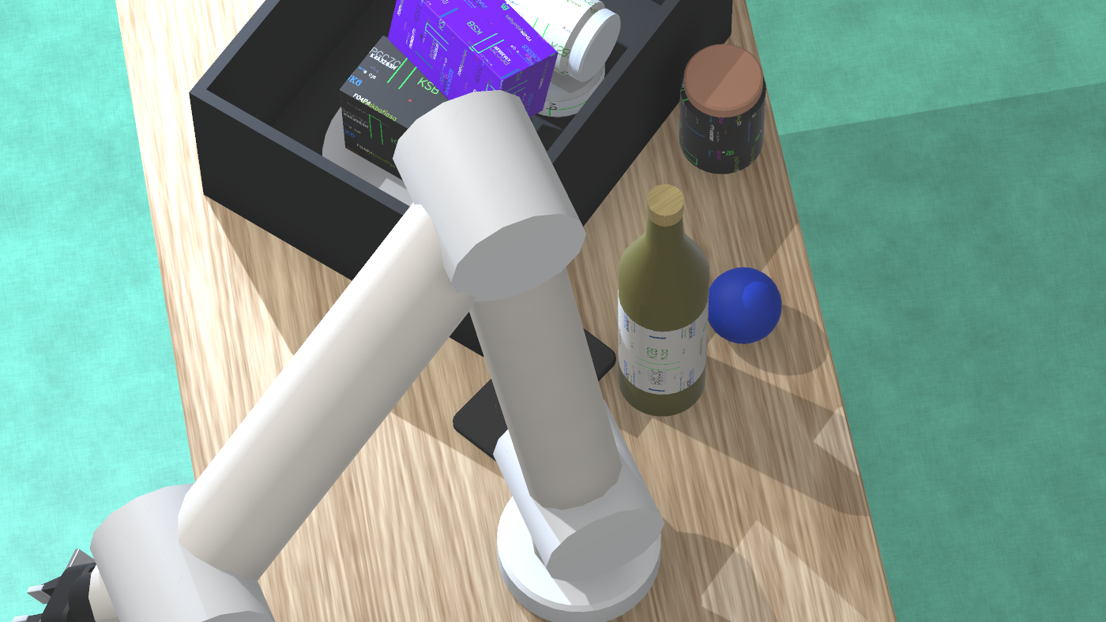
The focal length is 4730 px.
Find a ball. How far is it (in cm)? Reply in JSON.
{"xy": [743, 305], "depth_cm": 407.0}
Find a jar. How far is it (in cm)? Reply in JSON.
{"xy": [722, 109], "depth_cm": 411.4}
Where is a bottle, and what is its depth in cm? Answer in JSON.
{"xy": [663, 312], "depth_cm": 392.9}
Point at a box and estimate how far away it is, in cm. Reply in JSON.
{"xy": [475, 48], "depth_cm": 404.7}
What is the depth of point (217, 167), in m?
4.141
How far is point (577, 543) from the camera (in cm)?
386.7
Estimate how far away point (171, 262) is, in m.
4.169
